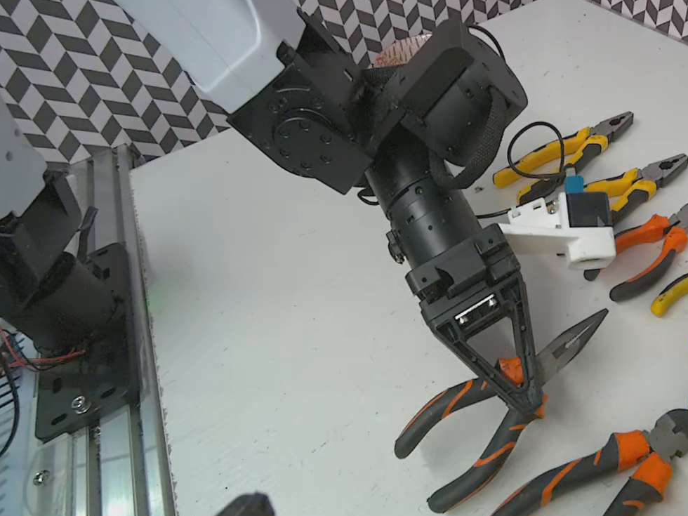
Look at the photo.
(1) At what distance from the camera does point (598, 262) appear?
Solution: 294 mm
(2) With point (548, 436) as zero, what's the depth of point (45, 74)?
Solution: 377 mm
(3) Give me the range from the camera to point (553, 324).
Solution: 343 mm
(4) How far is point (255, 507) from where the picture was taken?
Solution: 104 mm
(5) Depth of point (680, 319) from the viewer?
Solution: 310 mm
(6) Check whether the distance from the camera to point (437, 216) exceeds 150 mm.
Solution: yes
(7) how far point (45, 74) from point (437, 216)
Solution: 592 mm
